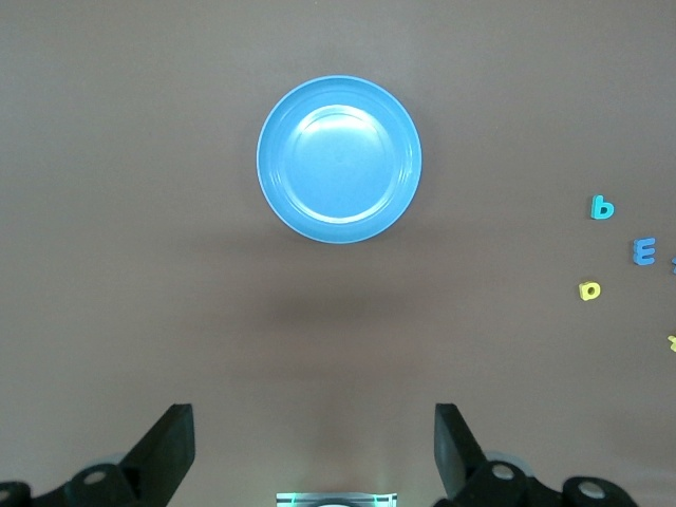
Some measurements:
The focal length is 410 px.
> Looking at the image, how far left or right of the fingertips is the blue plate located at (341, 157)? No need to be exact. Don't use digits.
Right one centimetre.
> What vertical jog, in the gripper's frame, puts the fingertips in line with the blue plate located at (341, 157)? No need to be exact. Don't use digits.
Up sixteen centimetres.
> How far must the jaws travel forward to reach the level of the blue plate located at (341, 157)? No need to be exact. Don't use digits.
Thirty-six centimetres.
